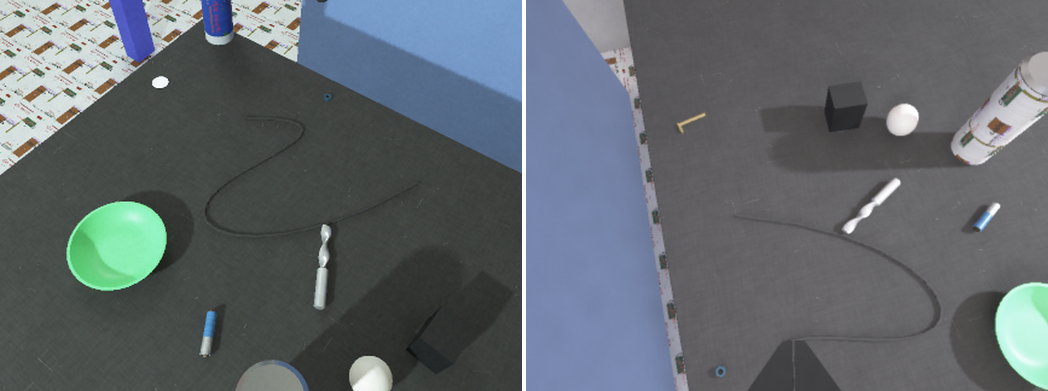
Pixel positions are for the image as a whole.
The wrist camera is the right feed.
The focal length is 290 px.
left shift needed to align gripper with the hex key seen at (688, 121)? Return a boolean.
true
left shift needed to align gripper with the can seen at (1015, 106)? Return a boolean.
false
left shift needed to align gripper with the ball seen at (903, 120)? Return a boolean.
false
left shift needed to align gripper with the bowl seen at (1047, 337)? Return a boolean.
false
left shift needed to align gripper with the drill bit seen at (869, 206)? Return a boolean.
false
left shift needed to align gripper with the block seen at (844, 106)? Return a boolean.
false
How far across, left or right, is the battery seen at (985, 217) from the jaws?
right by 0.240 m
